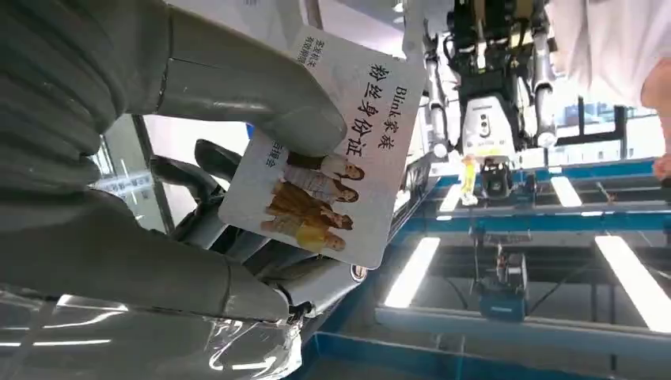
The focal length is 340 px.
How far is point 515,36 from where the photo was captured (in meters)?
2.183

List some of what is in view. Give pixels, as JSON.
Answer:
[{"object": "white printed photo card", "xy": [365, 190]}]

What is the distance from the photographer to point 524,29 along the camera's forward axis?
2154 mm

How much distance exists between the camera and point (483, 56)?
226.9cm
